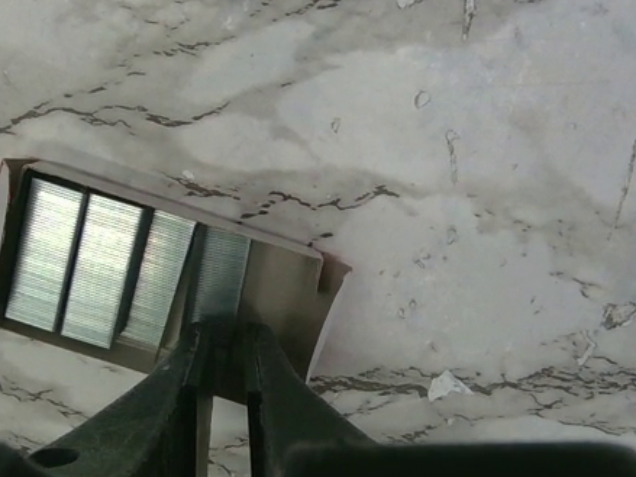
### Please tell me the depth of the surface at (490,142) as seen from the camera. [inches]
Depth: 5.5in.

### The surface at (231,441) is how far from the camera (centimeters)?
It's 16.1cm away.

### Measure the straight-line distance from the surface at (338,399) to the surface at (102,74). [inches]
It's about 3.7in.

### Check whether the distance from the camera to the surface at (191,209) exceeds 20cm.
No.

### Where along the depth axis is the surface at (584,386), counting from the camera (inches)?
I'd estimate 6.2in.

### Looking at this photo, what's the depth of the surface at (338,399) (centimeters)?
15.8cm or so.

